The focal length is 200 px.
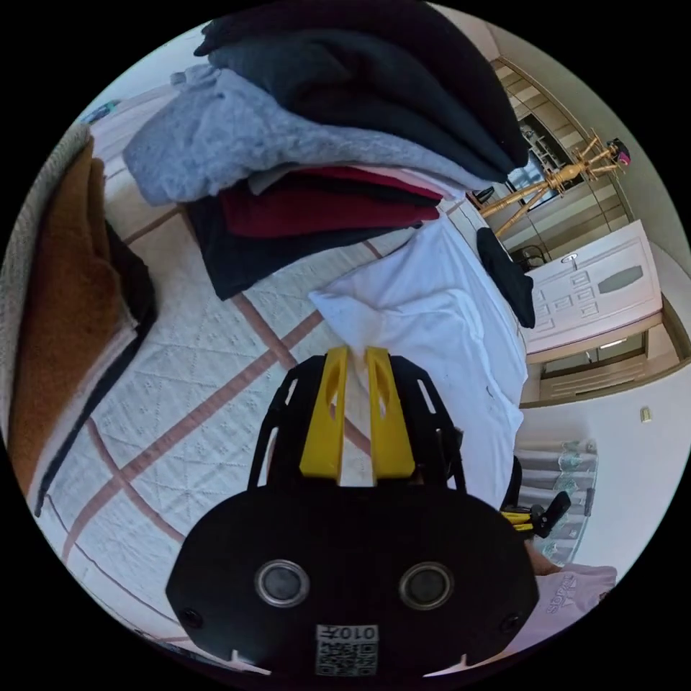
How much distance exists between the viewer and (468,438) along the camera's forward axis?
0.263 metres

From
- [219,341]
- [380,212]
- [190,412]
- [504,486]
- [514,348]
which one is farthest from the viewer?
[514,348]

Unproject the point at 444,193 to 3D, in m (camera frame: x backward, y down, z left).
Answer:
(-0.197, -0.209, -0.125)

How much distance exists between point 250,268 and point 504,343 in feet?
1.784

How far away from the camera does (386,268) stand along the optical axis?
0.878 ft

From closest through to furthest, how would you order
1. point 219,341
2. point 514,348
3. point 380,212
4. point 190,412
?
point 190,412
point 219,341
point 380,212
point 514,348

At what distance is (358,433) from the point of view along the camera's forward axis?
191 mm

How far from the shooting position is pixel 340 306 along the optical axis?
0.214 meters

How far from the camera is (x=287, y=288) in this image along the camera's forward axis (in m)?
0.194

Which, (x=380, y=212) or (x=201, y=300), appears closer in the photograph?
(x=201, y=300)

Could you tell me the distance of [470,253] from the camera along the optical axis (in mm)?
451

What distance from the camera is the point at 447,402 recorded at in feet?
0.844

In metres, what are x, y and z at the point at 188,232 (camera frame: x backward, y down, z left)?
(-0.150, -0.129, 0.173)

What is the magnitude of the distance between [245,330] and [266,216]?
98 mm

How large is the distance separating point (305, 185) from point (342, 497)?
17.8 cm

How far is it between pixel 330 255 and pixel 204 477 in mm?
264

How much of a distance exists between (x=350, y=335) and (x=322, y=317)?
0.035 meters

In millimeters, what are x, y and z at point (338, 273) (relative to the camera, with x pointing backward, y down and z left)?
(-228, -94, 13)

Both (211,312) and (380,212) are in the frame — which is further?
(380,212)

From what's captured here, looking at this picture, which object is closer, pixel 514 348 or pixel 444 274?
pixel 444 274

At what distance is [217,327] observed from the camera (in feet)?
0.508

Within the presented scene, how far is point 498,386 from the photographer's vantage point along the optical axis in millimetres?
344

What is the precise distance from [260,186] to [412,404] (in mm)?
128
